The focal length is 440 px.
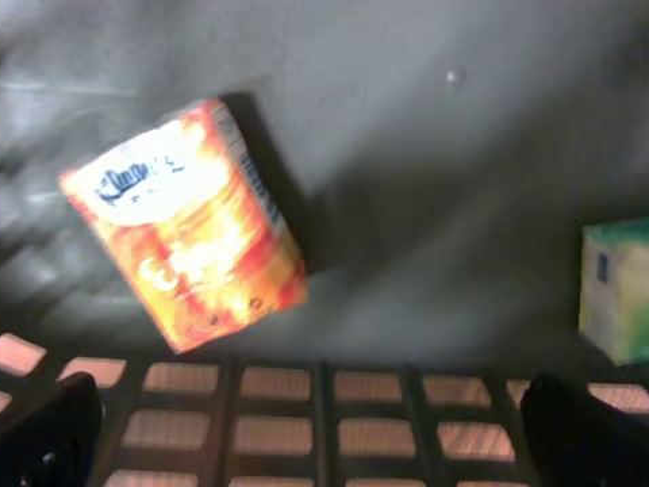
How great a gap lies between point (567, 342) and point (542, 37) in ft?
0.408

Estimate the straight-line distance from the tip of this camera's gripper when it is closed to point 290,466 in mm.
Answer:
58

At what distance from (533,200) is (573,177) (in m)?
0.016

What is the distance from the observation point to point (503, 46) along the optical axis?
0.147 metres

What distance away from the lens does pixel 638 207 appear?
172 mm

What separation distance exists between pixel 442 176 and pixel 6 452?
14.6 centimetres

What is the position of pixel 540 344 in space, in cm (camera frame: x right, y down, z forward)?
(9.3, 4.4, 19.2)

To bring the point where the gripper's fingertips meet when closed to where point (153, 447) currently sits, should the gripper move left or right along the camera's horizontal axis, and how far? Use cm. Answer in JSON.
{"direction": "left", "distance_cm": 4.9}

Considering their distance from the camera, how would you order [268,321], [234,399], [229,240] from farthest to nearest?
[268,321], [234,399], [229,240]

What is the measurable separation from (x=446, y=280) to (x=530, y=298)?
37 mm

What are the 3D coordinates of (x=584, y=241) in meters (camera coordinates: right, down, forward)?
(0.102, -0.001, 0.175)

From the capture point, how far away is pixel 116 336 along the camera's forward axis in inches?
6.86

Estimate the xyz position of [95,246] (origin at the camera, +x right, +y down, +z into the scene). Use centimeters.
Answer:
(-8.8, 0.1, 16.5)

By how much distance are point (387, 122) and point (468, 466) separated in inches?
4.79

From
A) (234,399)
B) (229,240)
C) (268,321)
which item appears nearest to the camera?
(229,240)

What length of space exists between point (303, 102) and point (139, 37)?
0.057 metres

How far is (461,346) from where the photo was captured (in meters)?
0.191

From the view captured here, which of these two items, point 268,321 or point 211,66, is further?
point 268,321

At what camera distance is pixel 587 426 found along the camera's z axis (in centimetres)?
7.6

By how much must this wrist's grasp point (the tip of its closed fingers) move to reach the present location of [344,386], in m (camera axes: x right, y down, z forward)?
(0.012, 0.022, 0.079)

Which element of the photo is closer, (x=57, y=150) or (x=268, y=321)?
(x=57, y=150)

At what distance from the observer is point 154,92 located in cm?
14.6

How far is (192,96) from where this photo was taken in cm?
14.7

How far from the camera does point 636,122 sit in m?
0.160

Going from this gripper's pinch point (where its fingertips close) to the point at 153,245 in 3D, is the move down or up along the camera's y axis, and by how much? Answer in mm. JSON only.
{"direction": "up", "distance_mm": 33}

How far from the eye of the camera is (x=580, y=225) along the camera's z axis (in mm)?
173

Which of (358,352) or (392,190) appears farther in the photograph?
(358,352)
